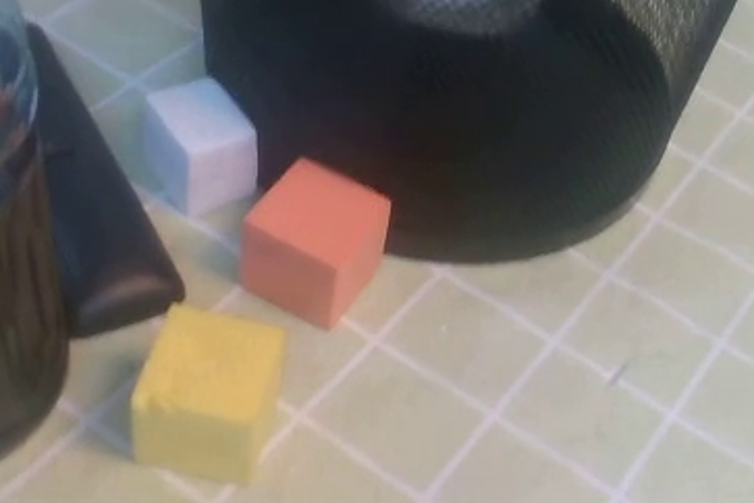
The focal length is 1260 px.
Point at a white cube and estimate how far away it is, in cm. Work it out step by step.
Location: (200, 142)
Opposite edges: (178, 86), (223, 205)
Size in pixels = √((223 - 178)² + (205 - 86)²) = 127 px
Physical size ≈ 4.5 cm
Distance from the camera = focal length · physical size / size in pixels = 1260 · 4.5 / 127 = 44.6 cm
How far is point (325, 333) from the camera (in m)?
0.432
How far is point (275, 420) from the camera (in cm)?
40.6
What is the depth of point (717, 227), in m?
0.506
